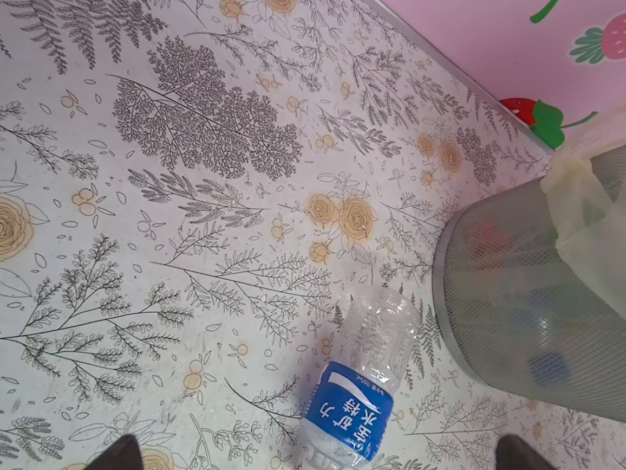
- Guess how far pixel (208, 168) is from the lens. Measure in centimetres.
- ~30.5 cm
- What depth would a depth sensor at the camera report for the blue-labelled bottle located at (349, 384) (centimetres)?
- ~25.9 cm
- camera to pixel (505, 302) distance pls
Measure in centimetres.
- ~32.3 cm
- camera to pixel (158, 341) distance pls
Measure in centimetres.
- ~26.6 cm
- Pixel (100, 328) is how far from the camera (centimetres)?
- ~25.1 cm
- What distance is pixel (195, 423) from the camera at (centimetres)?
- ~26.8 cm
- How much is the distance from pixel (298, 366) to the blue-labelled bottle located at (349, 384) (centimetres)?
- ~6.7 cm
